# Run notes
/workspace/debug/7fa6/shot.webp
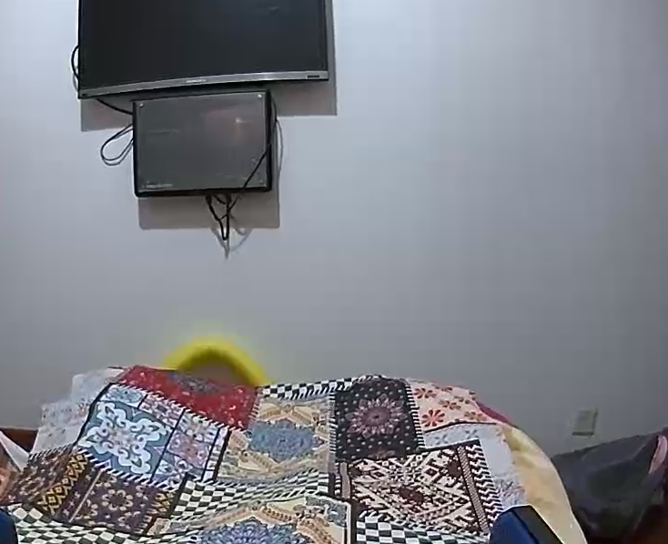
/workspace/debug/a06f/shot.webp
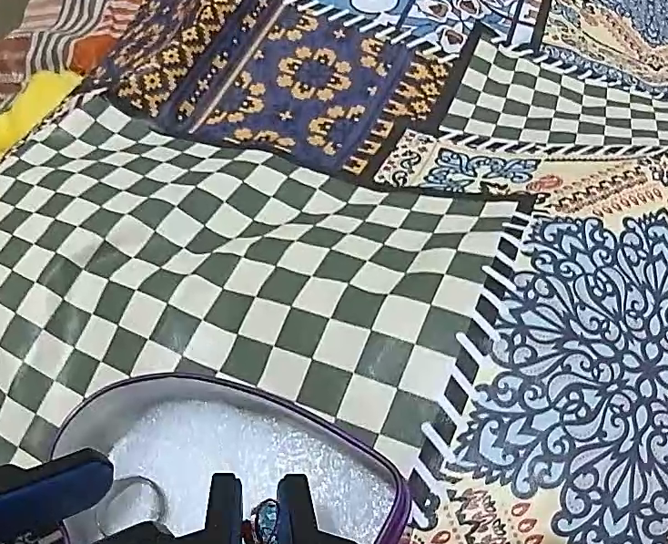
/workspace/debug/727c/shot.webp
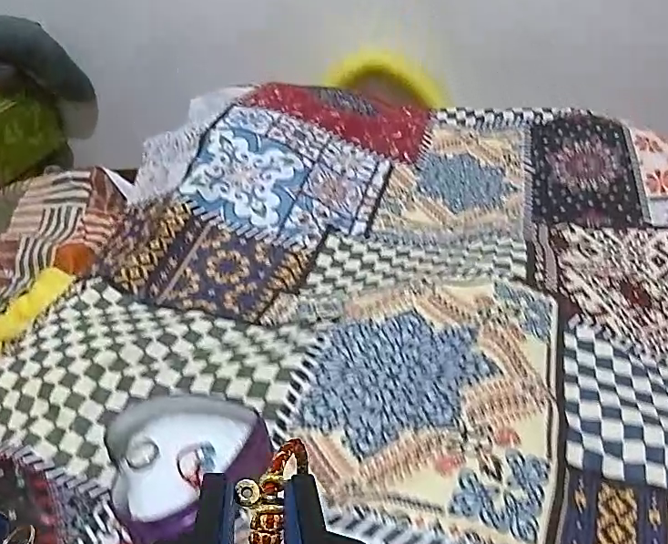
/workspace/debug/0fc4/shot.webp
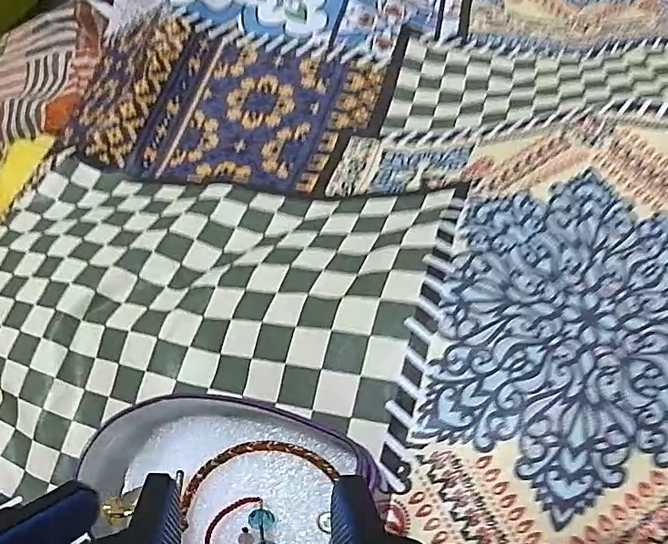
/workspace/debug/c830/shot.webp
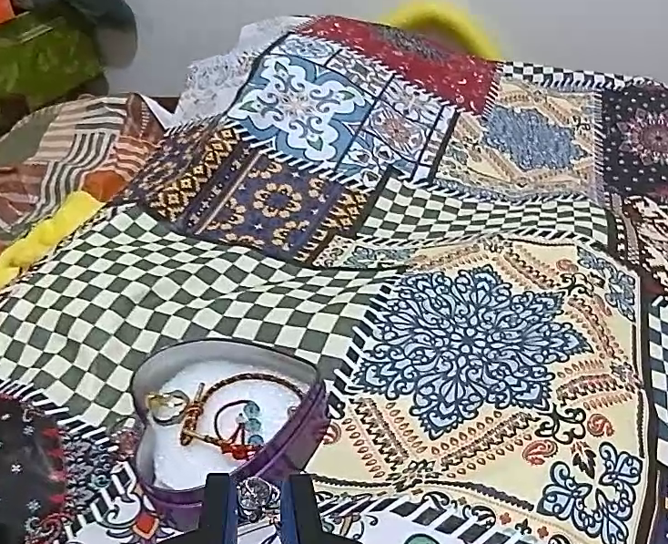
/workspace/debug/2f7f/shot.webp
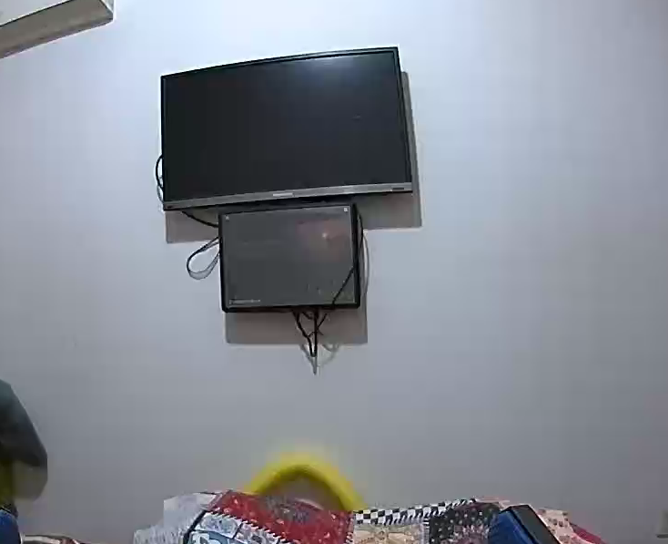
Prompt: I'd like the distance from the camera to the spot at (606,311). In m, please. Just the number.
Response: 1.54

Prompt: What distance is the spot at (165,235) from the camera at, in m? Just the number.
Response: 1.68

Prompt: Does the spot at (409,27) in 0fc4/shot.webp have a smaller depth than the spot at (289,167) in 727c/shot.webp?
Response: Yes

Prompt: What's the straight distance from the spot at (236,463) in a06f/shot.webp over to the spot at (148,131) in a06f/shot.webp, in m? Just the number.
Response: 0.20

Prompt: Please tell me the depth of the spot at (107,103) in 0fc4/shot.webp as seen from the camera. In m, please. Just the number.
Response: 0.36

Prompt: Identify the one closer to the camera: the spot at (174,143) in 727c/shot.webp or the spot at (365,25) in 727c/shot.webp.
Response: spot at (174,143) in 727c/shot.webp

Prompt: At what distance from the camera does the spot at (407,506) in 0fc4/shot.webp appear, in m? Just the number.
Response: 0.17

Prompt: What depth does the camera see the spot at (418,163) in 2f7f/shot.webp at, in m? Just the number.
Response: 1.62

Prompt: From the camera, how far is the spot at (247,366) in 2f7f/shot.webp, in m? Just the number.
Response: 1.63

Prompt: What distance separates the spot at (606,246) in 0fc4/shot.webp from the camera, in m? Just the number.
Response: 0.20

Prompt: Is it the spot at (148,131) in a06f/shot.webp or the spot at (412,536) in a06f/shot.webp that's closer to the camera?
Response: spot at (412,536) in a06f/shot.webp

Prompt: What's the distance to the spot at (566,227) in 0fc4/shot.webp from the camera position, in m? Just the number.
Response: 0.21

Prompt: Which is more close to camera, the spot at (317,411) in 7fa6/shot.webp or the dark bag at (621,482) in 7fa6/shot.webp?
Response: spot at (317,411) in 7fa6/shot.webp

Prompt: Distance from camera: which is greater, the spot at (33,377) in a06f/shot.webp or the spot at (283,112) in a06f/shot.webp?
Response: spot at (283,112) in a06f/shot.webp

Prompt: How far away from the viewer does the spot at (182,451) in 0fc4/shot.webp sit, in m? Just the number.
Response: 0.17

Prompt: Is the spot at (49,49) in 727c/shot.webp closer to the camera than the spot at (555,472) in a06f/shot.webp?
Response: No

